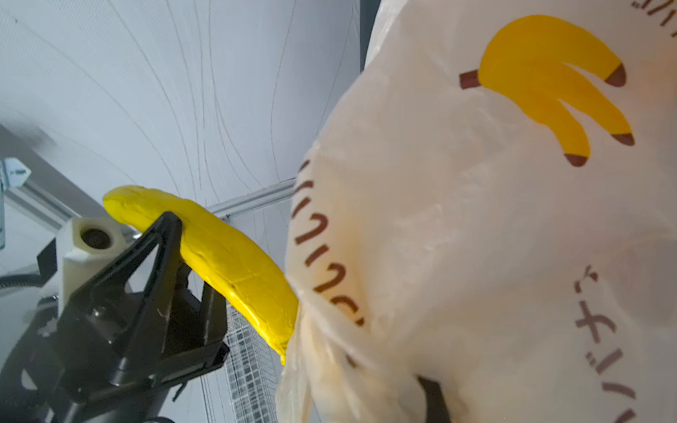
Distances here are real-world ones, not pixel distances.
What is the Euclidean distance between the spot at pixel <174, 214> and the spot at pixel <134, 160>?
About 556 mm.
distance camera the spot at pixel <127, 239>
About 286 mm.
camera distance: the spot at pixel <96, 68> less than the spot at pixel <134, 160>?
Yes.
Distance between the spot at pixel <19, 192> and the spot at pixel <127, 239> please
About 494 mm.
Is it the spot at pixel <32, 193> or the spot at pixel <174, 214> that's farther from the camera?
The spot at pixel <32, 193>.
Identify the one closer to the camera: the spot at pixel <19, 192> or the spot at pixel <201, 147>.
The spot at pixel <19, 192>.
